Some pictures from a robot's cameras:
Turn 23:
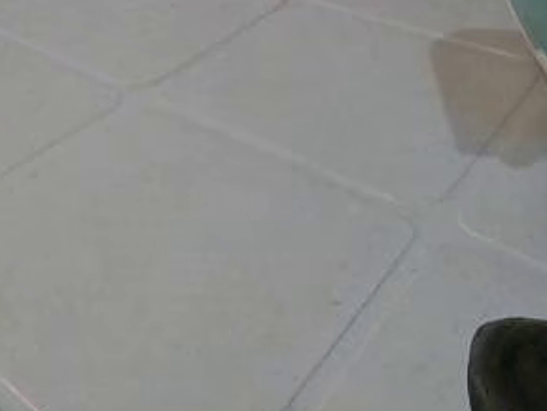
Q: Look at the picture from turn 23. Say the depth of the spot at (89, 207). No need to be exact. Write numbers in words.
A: Two hundred four millimetres
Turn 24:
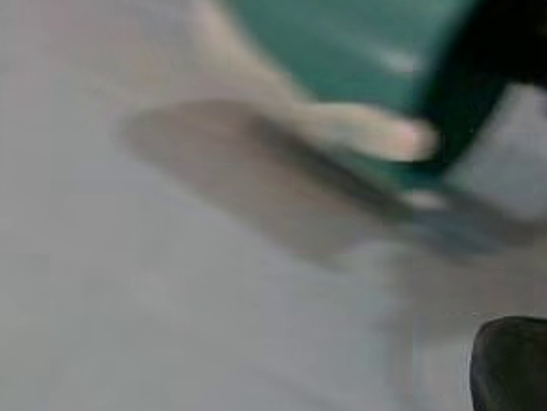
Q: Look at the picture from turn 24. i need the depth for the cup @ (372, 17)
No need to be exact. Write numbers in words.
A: Two hundred twenty-nine millimetres
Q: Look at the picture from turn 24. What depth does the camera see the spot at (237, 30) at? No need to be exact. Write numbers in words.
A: Two hundred fifty-seven millimetres
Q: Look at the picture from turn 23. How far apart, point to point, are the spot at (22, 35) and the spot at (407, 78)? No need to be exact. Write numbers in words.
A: One hundred forty-eight millimetres
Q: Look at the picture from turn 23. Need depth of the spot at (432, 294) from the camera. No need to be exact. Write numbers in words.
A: One hundred eighty-one millimetres
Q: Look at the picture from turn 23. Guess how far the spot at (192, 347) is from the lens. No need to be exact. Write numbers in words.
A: One hundred sixty-three millimetres
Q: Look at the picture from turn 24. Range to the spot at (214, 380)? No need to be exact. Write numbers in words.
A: One hundred eighty-three millimetres
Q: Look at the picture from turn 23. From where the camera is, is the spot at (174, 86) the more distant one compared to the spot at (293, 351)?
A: Yes
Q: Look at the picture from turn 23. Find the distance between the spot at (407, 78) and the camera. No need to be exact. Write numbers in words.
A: Two hundred seventy-two millimetres
